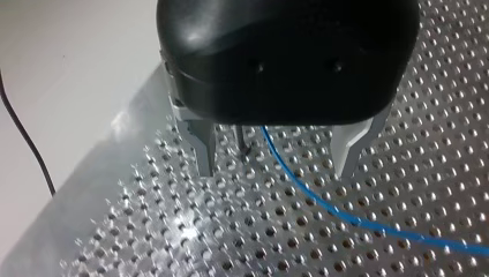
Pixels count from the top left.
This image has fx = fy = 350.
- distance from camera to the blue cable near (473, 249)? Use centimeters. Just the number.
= 28.1
